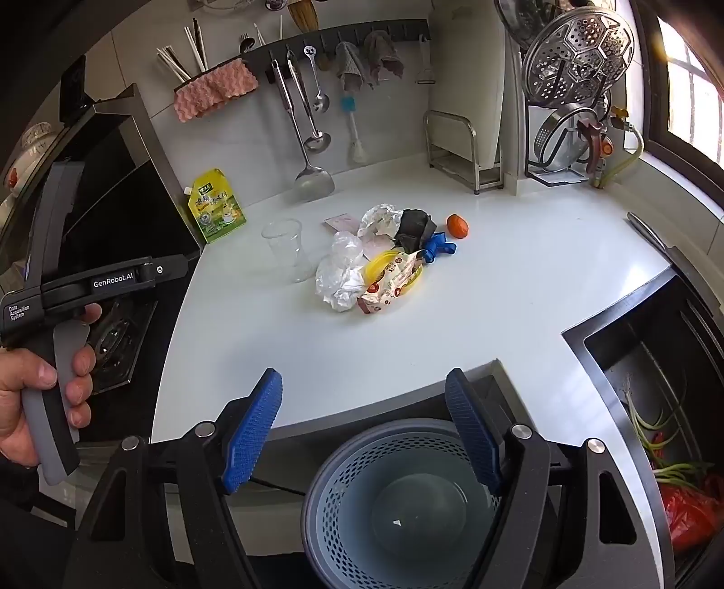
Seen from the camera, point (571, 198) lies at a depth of 46.8 centimetres.
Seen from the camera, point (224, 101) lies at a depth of 40.3 centimetres.
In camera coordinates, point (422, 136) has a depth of 63.0 centimetres.
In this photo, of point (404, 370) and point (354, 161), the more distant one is point (354, 161).
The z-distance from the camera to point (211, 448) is 6.7 centimetres.
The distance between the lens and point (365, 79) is 43.9 centimetres.
